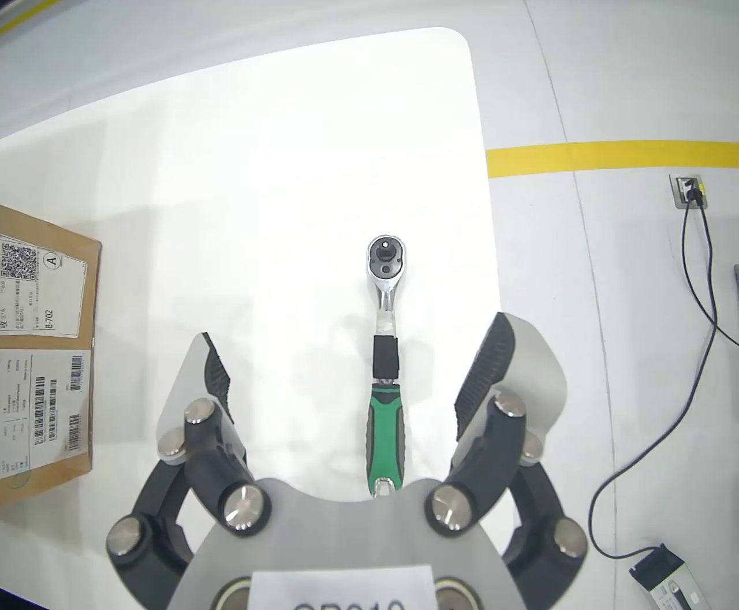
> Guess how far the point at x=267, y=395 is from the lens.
24.3 cm.
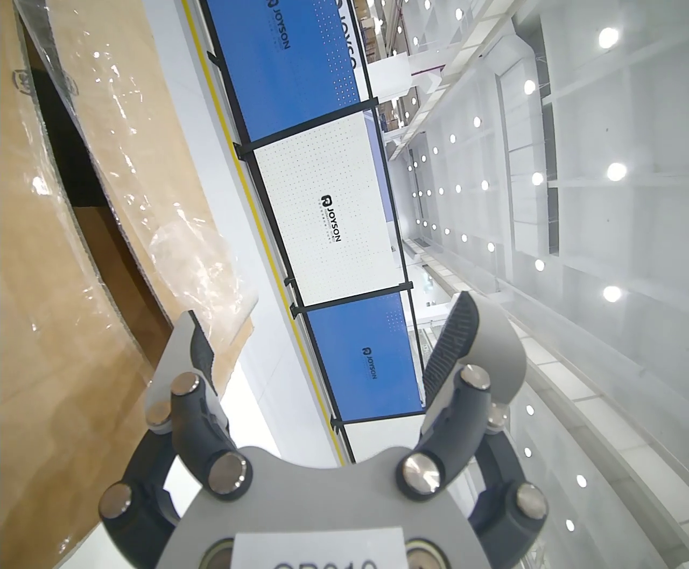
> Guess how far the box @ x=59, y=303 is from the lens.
9.4 cm.
